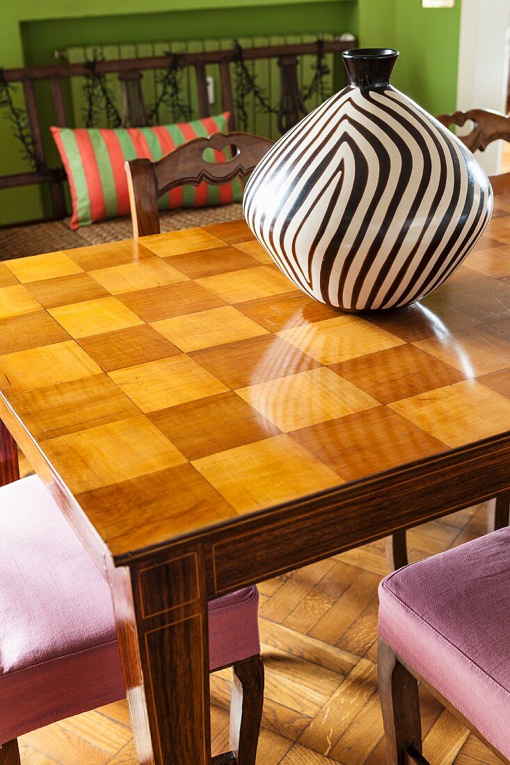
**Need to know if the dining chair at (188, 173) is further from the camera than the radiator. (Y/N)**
N.

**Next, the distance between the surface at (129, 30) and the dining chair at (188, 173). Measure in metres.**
Approx. 1.71 m.

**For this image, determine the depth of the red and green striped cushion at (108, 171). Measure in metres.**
Approx. 3.78 m.

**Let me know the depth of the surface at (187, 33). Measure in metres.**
Approx. 4.29 m.

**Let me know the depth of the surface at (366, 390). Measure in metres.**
Approx. 1.99 m.

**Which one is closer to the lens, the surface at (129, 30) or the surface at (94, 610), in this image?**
The surface at (94, 610).

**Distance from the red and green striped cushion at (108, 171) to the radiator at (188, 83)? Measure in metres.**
Approx. 0.63 m.

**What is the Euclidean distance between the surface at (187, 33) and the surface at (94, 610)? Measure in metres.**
Approx. 2.75 m.

